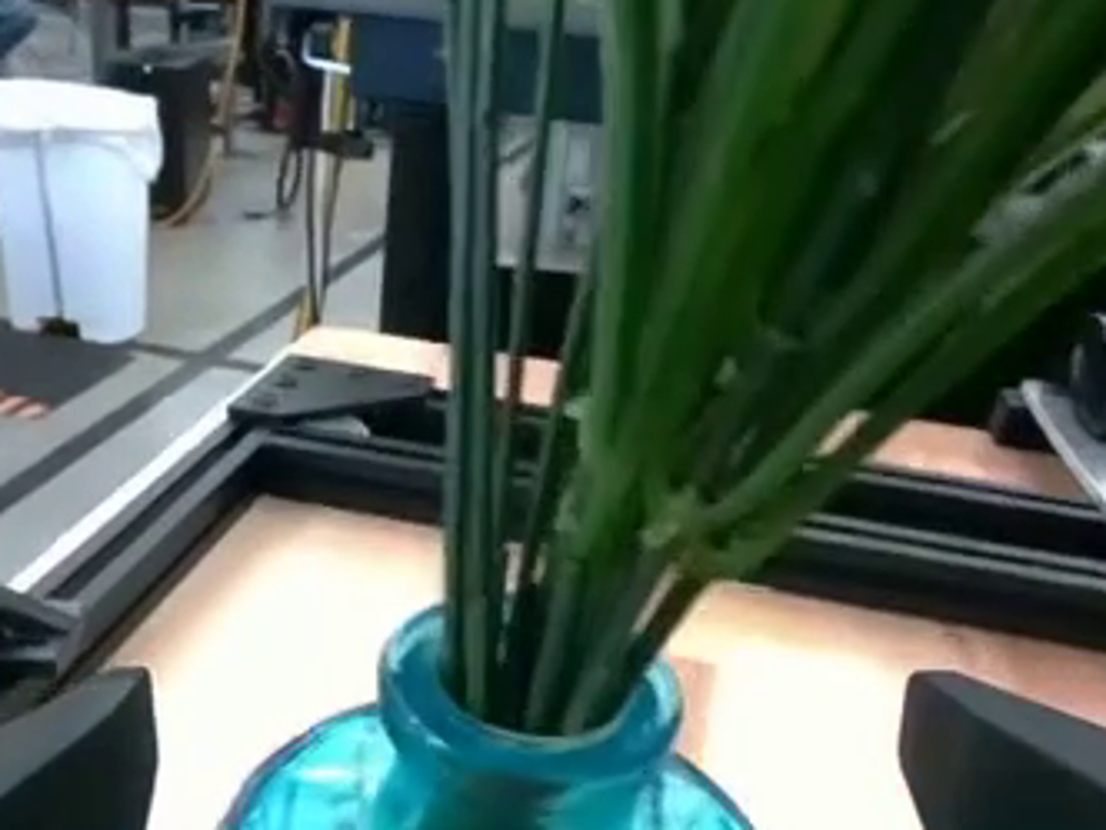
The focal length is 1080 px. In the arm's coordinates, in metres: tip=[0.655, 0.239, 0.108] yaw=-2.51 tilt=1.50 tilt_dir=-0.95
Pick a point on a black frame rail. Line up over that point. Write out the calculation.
Black frame rail: pixel (361, 418)
Spot straight below the gripper: below the image
Error right in the image ≈ -0.034 m
Error up in the image ≈ 0.274 m
Image right, in the arm's axes = (cos(yaw), sin(yaw)) = (cos(-2.51), sin(-2.51)) = (-0.807, -0.590)
Image up, in the arm's axes = (-sin(yaw), cos(yaw)) = (0.590, -0.807)
Move = error right * image right + error up * image up = -0.034 * (-0.807, -0.590) + 0.274 * (0.590, -0.807) = (0.189, -0.201) m
Goal = tip + move = (0.655, 0.239) + (0.189, -0.201) = (0.844, 0.038) m
Distance to move = sqrt(0.189^2 + (-0.201)^2) = 0.276 m
Already lined up (within 0.02 m)? 0.276 >= 0.02, so no
